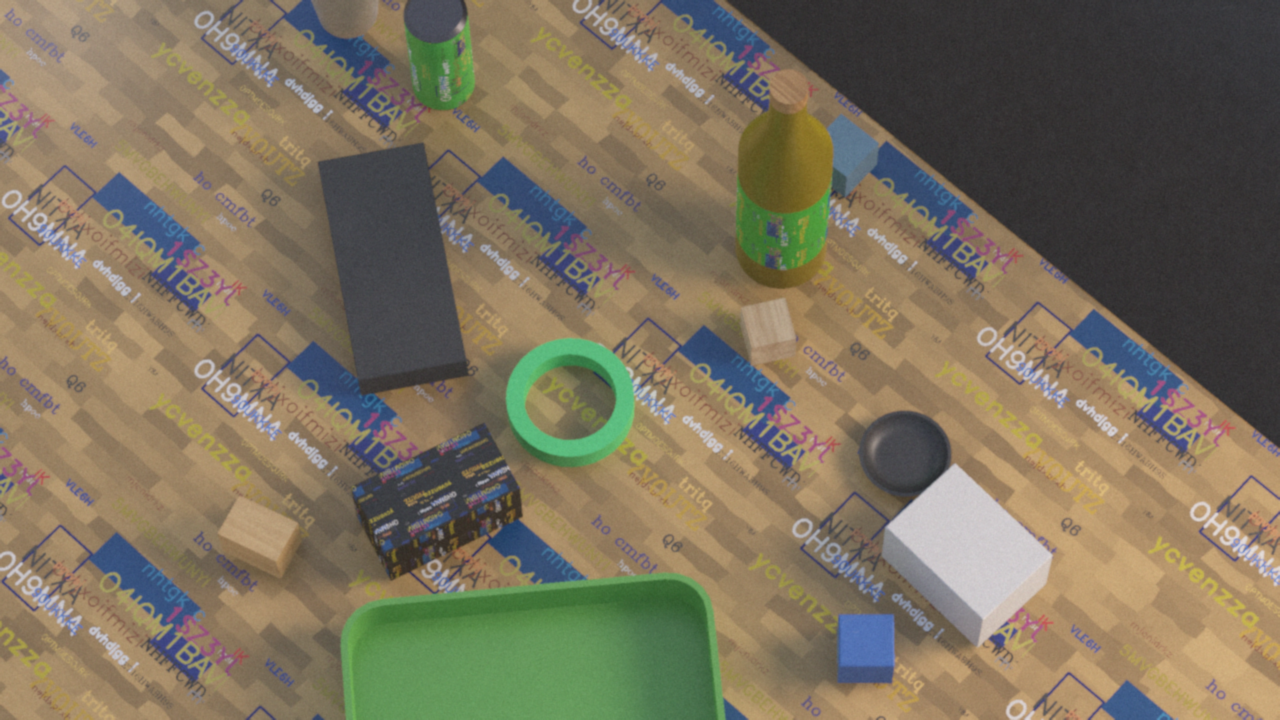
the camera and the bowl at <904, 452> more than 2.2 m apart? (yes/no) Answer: Yes
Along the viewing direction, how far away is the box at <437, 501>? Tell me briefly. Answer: That's 3.39 m.
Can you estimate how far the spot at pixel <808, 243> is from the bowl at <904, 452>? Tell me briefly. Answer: Straight line: 0.19 m.
